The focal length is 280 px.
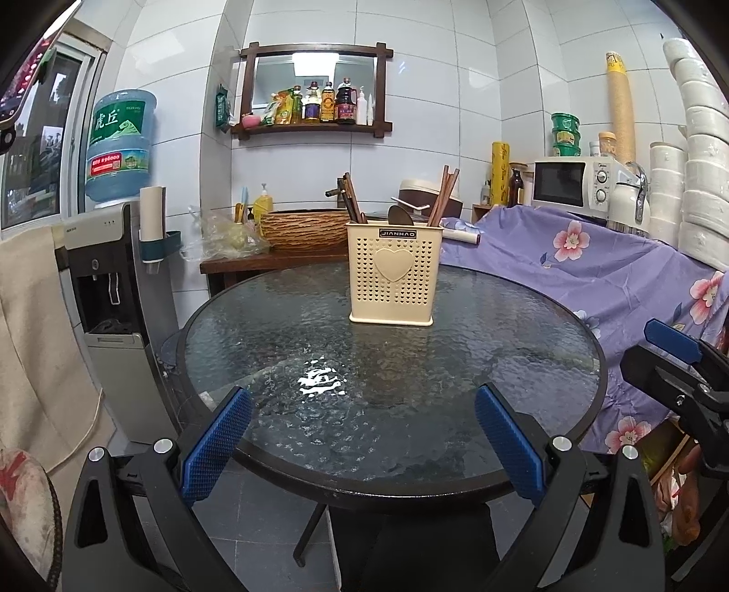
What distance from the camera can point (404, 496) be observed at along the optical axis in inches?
6.61

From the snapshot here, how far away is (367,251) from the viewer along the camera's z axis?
0.405m

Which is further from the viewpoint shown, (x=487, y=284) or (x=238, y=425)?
(x=487, y=284)

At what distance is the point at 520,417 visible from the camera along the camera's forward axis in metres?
0.082

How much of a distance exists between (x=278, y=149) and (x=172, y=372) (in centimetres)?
109.3

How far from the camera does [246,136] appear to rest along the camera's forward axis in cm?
108.4

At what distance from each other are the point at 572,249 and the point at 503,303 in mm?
526

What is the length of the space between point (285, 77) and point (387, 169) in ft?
2.465

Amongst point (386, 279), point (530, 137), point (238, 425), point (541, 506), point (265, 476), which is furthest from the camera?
point (530, 137)

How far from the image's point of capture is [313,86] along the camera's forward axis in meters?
1.008

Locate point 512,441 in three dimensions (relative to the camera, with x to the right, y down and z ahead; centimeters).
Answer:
(4.9, 4.5, 7.6)

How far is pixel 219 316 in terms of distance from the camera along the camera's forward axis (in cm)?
46.5

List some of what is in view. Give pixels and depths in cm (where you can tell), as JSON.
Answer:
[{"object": "dark spoon", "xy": [401, 215], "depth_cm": 41.7}, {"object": "water dispenser", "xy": [114, 290]}, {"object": "woven basket", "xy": [305, 227], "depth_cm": 92.4}, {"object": "microwave", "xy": [572, 186], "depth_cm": 82.3}, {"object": "round glass table", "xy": [274, 346]}, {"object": "purple floral cloth", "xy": [593, 269], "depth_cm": 66.3}]

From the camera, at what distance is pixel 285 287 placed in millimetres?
625

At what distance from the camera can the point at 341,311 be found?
497 mm

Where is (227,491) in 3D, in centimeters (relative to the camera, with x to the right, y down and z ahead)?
(-48.6, 65.6, 74.5)

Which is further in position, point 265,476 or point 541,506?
point 265,476

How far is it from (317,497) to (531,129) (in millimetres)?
1660
